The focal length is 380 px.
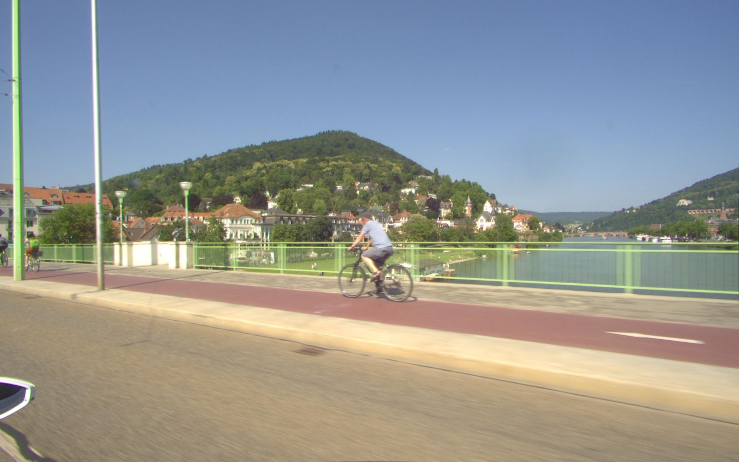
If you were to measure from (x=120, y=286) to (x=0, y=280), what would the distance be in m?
6.02

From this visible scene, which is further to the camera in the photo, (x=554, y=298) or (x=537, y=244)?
(x=537, y=244)

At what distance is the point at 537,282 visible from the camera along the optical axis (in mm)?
8785

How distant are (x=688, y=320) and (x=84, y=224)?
92203mm

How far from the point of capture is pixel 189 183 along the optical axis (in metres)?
15.7

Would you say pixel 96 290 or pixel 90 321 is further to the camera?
pixel 96 290

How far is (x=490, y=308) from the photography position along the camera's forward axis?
6.88 metres

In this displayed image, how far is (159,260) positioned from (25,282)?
6528mm

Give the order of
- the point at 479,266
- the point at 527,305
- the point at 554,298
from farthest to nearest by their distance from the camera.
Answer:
the point at 479,266 → the point at 554,298 → the point at 527,305

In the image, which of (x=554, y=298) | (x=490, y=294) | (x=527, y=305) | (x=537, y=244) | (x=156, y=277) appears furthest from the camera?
(x=156, y=277)

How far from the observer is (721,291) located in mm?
6991

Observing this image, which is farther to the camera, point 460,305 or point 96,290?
point 96,290

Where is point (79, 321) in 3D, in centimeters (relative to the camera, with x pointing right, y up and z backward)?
(-551, -152, -717)

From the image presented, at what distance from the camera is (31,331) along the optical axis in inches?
253

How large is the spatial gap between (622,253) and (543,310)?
107 inches

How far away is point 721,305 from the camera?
670 cm

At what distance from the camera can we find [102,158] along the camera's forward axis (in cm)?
1014

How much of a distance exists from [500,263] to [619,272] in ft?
7.97

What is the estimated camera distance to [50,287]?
10.8 m

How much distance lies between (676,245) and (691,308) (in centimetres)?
142

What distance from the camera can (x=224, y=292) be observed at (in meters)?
9.17

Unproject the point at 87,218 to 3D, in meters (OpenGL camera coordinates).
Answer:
(-55.24, 3.68, -74.02)

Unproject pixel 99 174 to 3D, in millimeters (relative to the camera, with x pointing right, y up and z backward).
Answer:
(-7191, 1630, -10035)
